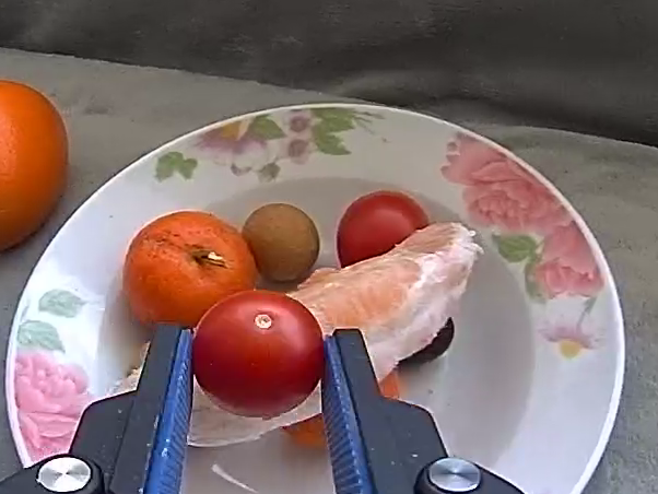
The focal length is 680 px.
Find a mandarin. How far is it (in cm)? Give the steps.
Position in the image: (185, 266)
Opposite edges: (125, 302), (241, 231)
Size in pixels = √((241 - 125)² + (302 - 231)²) = 136 px
True size ≈ 4.2 cm
Depth = focal length × true size / size in pixels = 680 × 4.2 / 136 = 21.0 cm
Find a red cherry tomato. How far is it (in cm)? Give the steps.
Position in the image: (259, 352)
Opposite edges: (257, 291), (257, 418)
Size in pixels = 418 - 291 = 127 px
True size ≈ 2.3 cm
Depth = focal length × true size / size in pixels = 680 × 2.3 / 127 = 12.3 cm
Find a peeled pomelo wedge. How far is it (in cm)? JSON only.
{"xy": [386, 295], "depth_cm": 14.9}
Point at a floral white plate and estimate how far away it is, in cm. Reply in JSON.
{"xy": [561, 416], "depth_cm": 15.4}
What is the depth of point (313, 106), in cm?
24.5
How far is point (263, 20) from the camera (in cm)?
32.0
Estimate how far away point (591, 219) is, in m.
0.226
